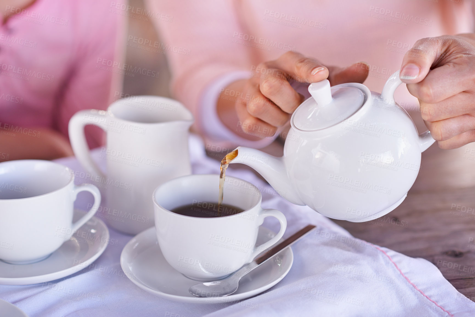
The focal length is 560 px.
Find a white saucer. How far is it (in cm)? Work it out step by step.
Location: (178, 285)
Edge pixels: (121, 265), (284, 275)
Apparent size = √((284 - 121)² + (275 - 265)²) = 163 px
Real size ≈ 15.2 cm
Depth = focal length · real size / apparent size = 560 · 15.2 / 163 = 52.2 cm
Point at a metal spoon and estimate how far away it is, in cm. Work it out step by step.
Location: (244, 270)
Edge pixels: (196, 296), (315, 226)
Apparent size = √((315 - 196)² + (296 - 226)²) = 138 px
Real size ≈ 12.4 cm
Depth = focal length · real size / apparent size = 560 · 12.4 / 138 = 50.3 cm
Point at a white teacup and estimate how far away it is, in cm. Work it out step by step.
Location: (213, 233)
Edge pixels: (155, 222), (284, 231)
Apparent size = √((284 - 155)² + (231 - 222)²) = 129 px
Real size ≈ 11.5 cm
Depth = focal length · real size / apparent size = 560 · 11.5 / 129 = 49.9 cm
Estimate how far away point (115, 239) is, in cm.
58.5
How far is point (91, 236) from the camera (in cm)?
57.7
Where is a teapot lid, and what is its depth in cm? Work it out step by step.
Location: (327, 106)
Edge pixels: (293, 120), (362, 92)
Apparent size = √((362 - 293)² + (120 - 92)²) = 74 px
Real size ≈ 6.4 cm
Depth = focal length · real size / apparent size = 560 · 6.4 / 74 = 48.4 cm
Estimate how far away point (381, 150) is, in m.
0.463
